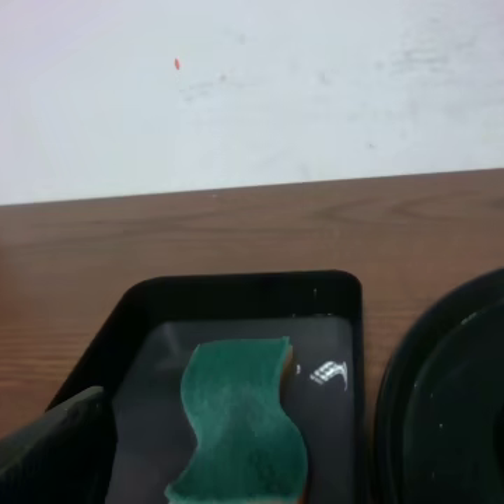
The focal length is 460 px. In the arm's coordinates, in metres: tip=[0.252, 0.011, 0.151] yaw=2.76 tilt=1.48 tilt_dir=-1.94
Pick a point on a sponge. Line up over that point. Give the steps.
Sponge: at (240, 412)
Spot straight below the gripper: below the picture
Offset right in the picture ≈ -0.050 m
Offset up in the picture ≈ 0.111 m
Picture right, in the arm's axes = (cos(yaw), sin(yaw)) = (cos(2.76), sin(2.76)) = (-0.928, 0.372)
Picture up, in the arm's axes = (-sin(yaw), cos(yaw)) = (-0.372, -0.928)
Move = offset right × picture right + offset up × picture up = -0.050 × (-0.928, 0.372) + 0.111 × (-0.372, -0.928) = (0.005, -0.122) m
New position = tip + move = (0.252, 0.011) + (0.005, -0.122) = (0.257, -0.111) m
Distance to move = √(0.005² + (-0.122)²) = 0.122 m
Lined up to begin with (within 0.02 m)? 0.122 ≥ 0.02, so no
